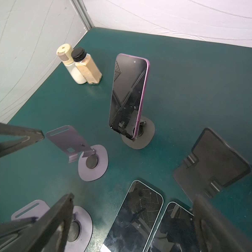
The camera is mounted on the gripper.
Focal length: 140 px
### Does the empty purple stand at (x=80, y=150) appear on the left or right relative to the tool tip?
left

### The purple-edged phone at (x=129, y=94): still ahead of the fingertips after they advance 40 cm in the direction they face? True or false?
false

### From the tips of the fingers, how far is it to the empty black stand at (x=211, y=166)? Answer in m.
0.171 m

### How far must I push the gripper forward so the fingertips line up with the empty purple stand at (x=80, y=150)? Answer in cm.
19.2 cm

